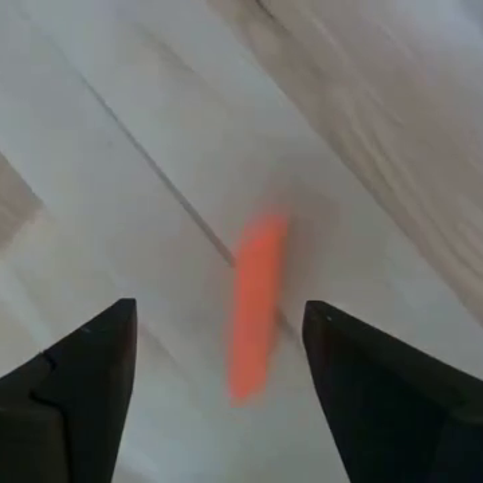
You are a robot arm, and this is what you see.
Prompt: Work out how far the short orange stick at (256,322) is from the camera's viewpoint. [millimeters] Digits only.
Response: 146

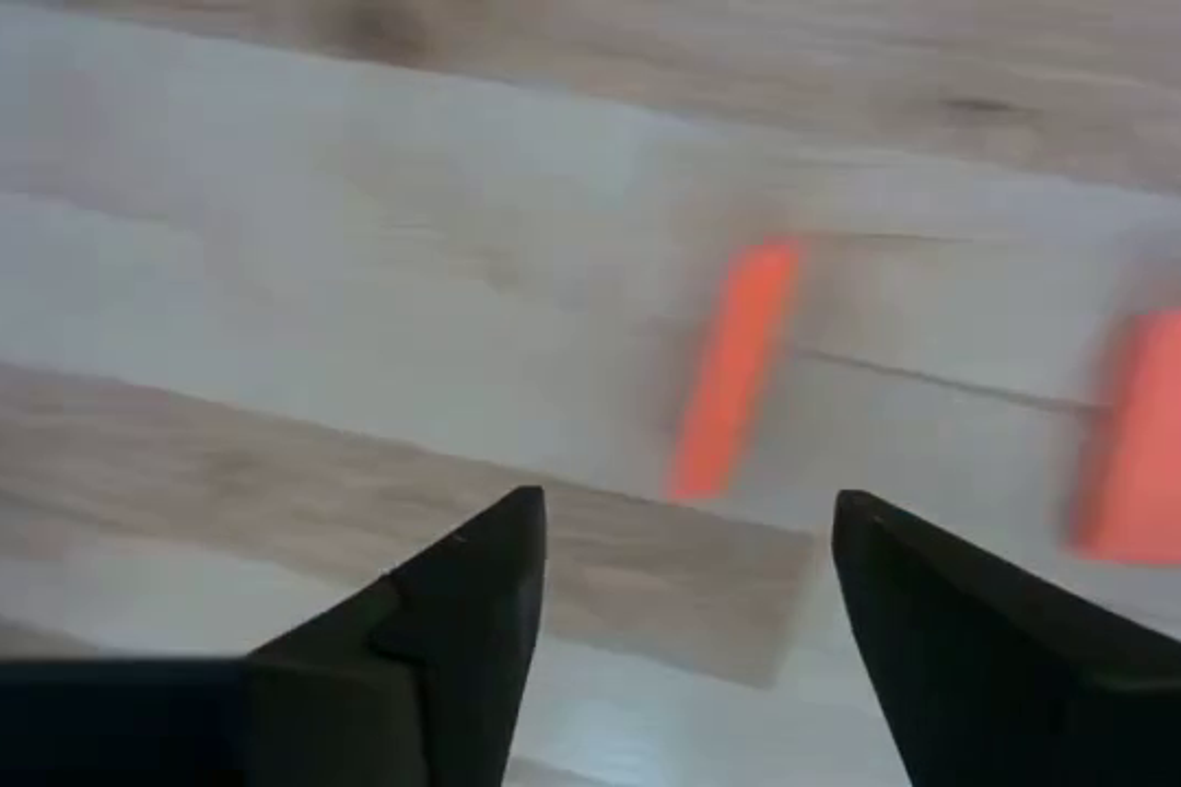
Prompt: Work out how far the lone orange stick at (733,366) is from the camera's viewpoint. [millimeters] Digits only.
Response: 157

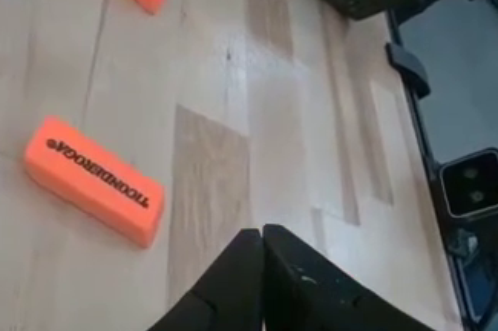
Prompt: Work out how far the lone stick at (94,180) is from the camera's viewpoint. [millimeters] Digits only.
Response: 175

